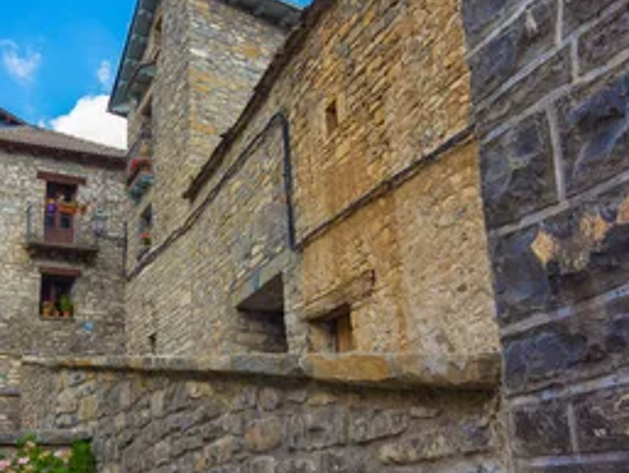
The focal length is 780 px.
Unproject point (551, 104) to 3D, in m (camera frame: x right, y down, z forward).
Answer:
(0.42, -0.24, 1.54)

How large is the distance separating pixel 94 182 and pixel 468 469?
732 inches

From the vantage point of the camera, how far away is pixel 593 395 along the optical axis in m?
1.36

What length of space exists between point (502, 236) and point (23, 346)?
17.2 metres

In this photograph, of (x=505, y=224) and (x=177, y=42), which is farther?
(x=177, y=42)

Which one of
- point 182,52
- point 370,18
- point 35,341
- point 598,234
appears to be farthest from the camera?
point 35,341

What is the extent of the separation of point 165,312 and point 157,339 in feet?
1.71

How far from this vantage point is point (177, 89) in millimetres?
12903

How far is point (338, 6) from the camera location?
7.64 meters

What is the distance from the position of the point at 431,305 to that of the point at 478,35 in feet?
14.5

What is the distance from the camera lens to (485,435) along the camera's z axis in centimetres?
167

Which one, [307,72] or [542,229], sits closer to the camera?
[542,229]

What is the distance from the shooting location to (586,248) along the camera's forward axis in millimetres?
1417

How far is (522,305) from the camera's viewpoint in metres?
1.53

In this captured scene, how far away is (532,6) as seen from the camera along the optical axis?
1.62 meters

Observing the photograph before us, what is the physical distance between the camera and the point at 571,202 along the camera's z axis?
4.80 feet

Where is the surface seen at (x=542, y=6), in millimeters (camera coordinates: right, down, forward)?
(417, -435, 1593)

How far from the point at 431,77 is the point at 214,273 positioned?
5.17 metres

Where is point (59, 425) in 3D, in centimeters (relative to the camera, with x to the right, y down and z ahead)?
(-187, 139, 553)

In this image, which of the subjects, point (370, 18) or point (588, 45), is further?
point (370, 18)

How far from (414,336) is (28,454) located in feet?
9.83

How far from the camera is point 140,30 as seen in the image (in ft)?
48.8

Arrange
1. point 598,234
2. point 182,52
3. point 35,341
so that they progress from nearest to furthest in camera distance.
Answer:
point 598,234 → point 182,52 → point 35,341
